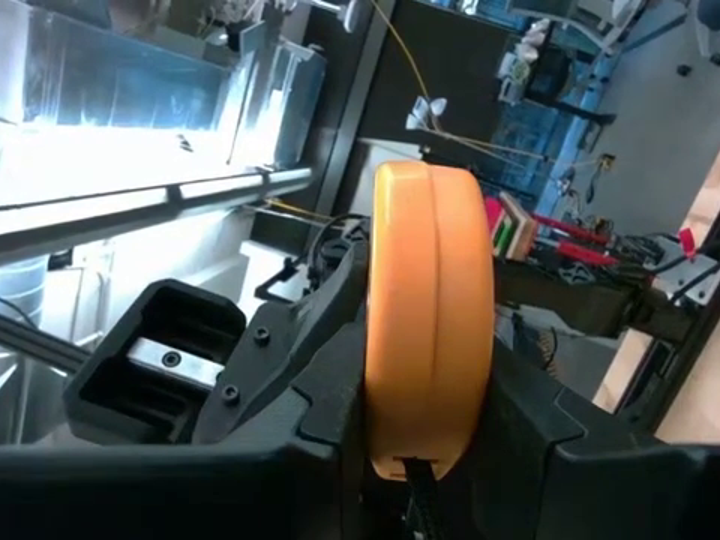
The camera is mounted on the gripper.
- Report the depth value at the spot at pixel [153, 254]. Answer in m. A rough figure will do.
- ~3.5 m
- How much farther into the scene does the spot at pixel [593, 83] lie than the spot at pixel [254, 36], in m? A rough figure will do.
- ~0.6 m
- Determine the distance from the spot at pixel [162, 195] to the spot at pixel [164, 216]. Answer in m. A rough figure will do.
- ~0.1 m
